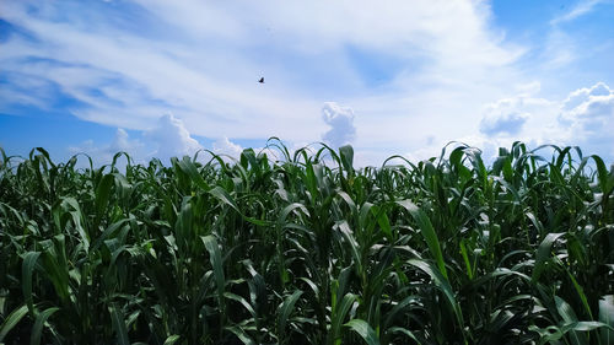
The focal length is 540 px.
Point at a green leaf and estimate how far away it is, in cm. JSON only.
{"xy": [426, 233], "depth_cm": 309.0}
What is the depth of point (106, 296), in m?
3.739
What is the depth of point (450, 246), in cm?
407.6
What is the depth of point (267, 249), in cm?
423.0
